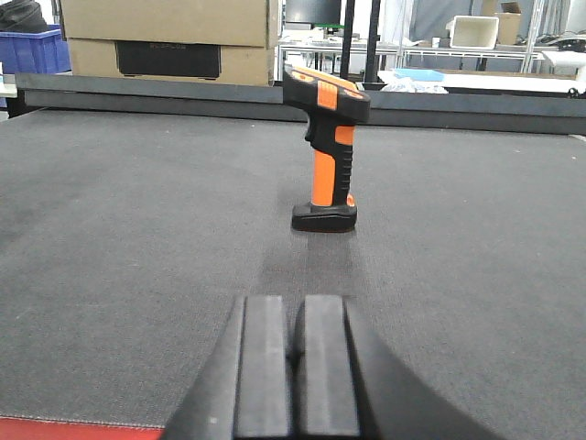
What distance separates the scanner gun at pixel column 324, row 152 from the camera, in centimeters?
50.9

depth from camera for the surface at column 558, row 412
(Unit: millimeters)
298

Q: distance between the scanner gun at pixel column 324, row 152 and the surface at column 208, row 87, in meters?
0.663

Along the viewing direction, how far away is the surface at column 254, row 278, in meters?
0.430

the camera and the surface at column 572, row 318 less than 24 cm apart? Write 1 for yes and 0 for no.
0

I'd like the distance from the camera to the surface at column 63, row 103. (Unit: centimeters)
112.8

